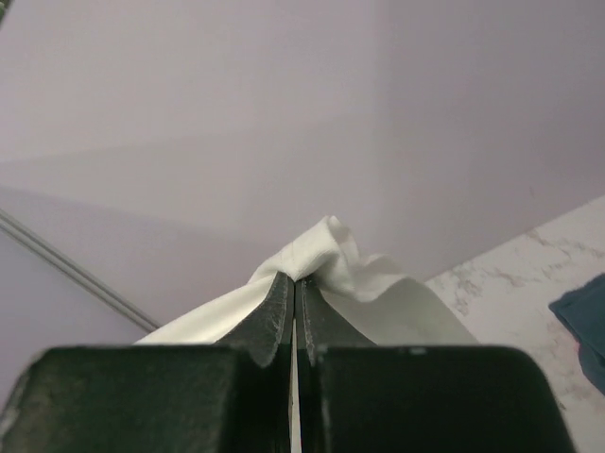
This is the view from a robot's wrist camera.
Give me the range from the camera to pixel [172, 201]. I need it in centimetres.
Depth: 80.6 centimetres.

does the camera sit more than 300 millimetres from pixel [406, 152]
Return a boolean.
true

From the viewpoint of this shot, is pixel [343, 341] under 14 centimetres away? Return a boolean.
true

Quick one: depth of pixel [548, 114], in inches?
23.7 inches or so.

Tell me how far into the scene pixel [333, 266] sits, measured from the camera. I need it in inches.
Maybe 5.5 inches.

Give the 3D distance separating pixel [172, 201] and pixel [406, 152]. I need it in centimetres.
Close to 49.7 centimetres.

